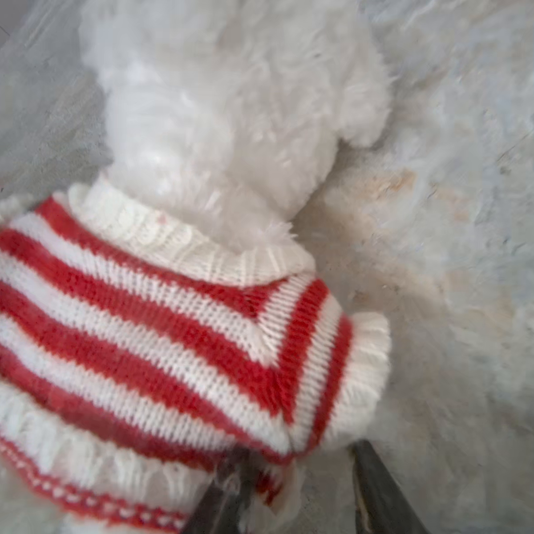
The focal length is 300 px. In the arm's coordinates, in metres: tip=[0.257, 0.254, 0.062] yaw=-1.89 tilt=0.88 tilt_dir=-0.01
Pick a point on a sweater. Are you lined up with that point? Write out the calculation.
Sweater: pixel (126, 349)
Where the gripper would land if lowered vertically: (292, 459)
Gap right in the picture ≈ -0.042 m
Gap up in the picture ≈ 0.030 m
Picture right, in the arm's axes = (cos(yaw), sin(yaw)) = (cos(-1.89), sin(-1.89)) = (-0.314, -0.949)
Picture up, in the arm's axes = (-sin(yaw), cos(yaw)) = (0.949, -0.314)
Move = gap right · picture right + gap up · picture up = -0.042 · (-0.314, -0.949) + 0.030 · (0.949, -0.314) = (0.042, 0.030) m
Goal = tip + move = (0.257, 0.254) + (0.042, 0.030) = (0.299, 0.284) m
Length of the move = √(0.042² + 0.030²) = 0.052 m
Lined up (within 0.02 m)? 0.052 ≥ 0.02, so no
